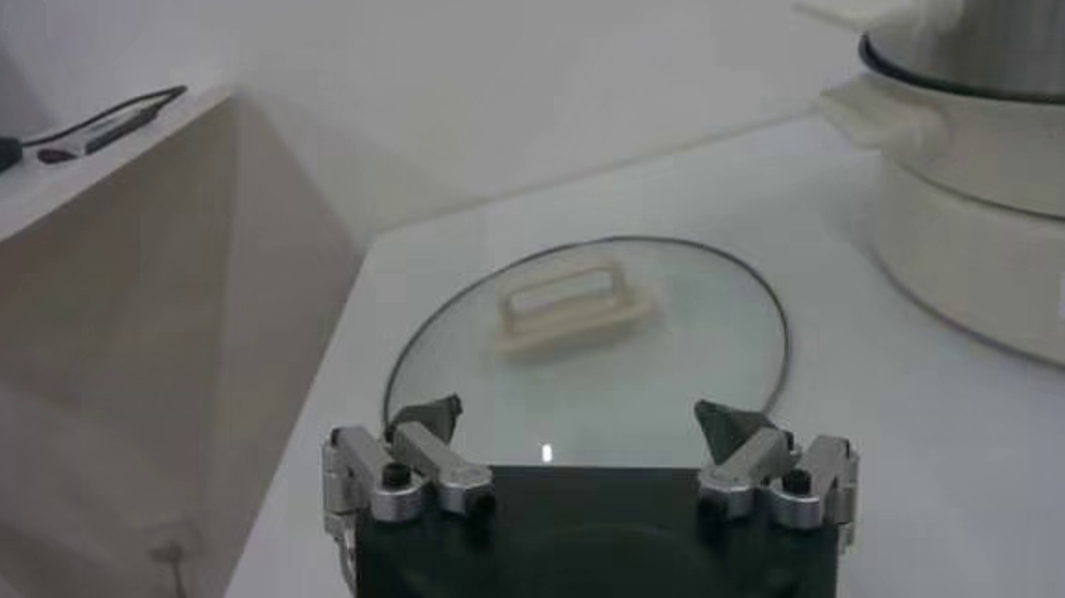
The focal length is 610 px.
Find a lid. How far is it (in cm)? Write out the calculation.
Location: (624, 327)
Endpoints: (403, 351), (789, 351)
Size in the image = 789 − 403 = 386 px
Real size ≈ 28.2 cm
Distance from the camera = focal length × real size ÷ size in the image = 610 × 28.2 ÷ 386 = 44.6 cm
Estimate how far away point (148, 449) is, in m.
0.84
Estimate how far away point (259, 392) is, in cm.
80.1
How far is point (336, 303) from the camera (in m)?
0.74
